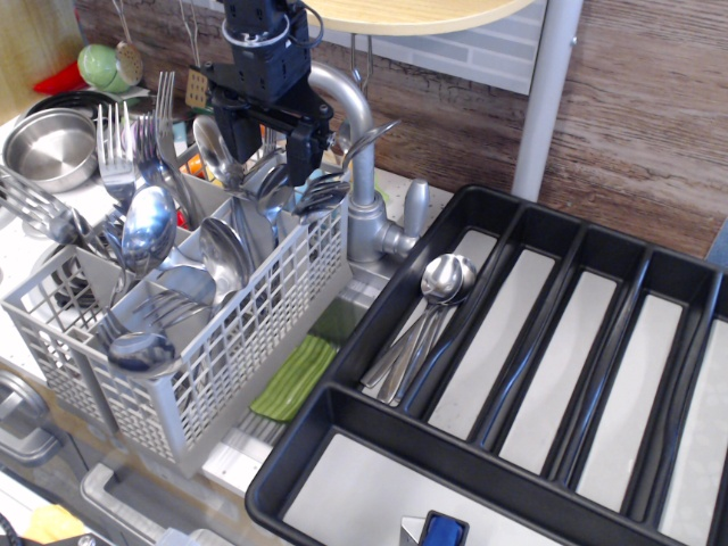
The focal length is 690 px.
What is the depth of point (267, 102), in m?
0.442
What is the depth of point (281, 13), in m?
0.408
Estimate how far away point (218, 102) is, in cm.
46.6
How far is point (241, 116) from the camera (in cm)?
48.5
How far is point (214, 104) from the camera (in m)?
0.468
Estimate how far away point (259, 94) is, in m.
0.441
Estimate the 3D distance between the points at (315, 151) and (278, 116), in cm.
3.8
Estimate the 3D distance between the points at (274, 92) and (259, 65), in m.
0.021
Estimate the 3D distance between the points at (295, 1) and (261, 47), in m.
0.035
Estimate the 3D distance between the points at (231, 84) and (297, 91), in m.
0.044
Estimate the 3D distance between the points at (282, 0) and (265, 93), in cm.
6.2
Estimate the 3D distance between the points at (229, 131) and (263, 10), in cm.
10.6
